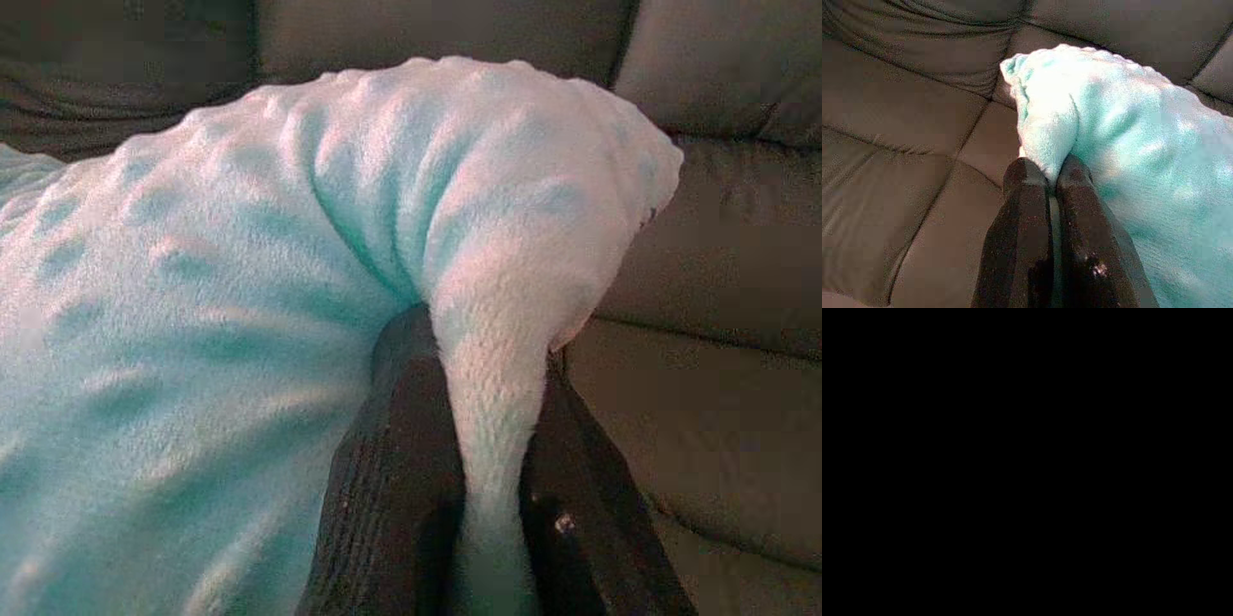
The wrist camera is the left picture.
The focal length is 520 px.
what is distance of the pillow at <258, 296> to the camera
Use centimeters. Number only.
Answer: 9.6
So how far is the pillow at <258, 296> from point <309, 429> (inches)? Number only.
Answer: 1.0
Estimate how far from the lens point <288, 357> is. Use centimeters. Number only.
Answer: 9.3
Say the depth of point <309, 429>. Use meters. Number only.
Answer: 0.088
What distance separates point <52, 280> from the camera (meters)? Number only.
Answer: 0.098
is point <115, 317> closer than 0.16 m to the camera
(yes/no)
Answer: yes
